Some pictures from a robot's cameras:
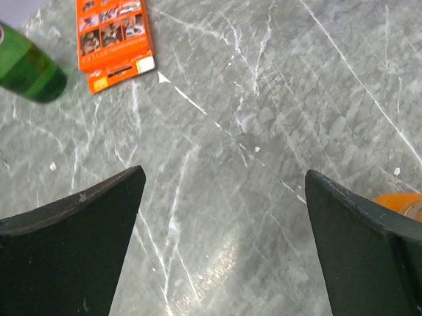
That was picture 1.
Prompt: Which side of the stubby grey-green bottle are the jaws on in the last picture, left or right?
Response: Right.

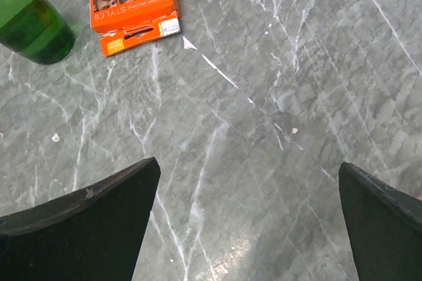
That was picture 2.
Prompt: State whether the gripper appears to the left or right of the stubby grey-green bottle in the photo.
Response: Right.

